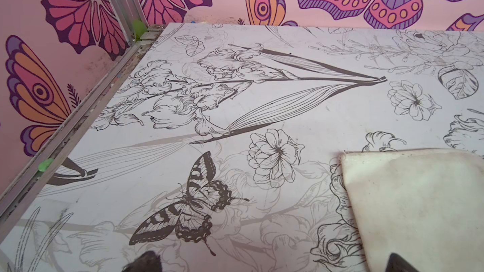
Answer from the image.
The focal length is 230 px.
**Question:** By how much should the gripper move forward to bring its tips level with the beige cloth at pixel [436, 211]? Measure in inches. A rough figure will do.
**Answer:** 3

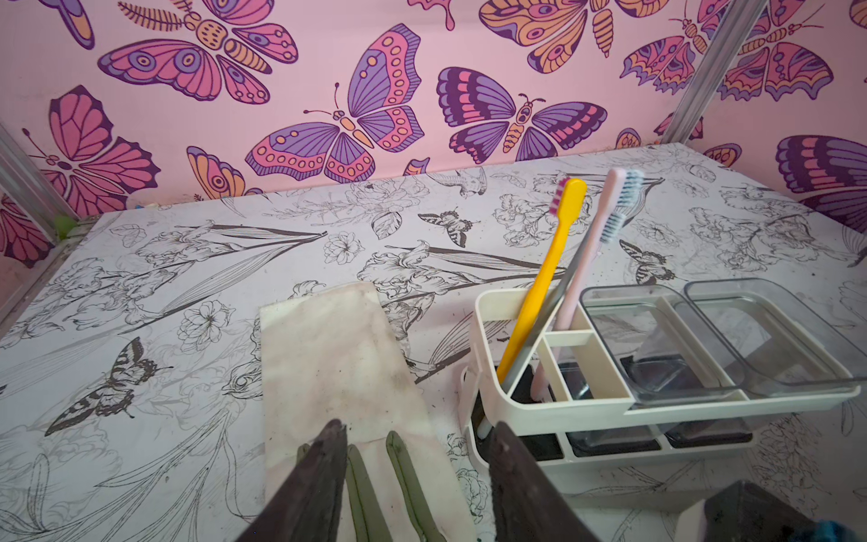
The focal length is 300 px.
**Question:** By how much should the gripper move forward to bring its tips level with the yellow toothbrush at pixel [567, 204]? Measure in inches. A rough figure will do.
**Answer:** 5

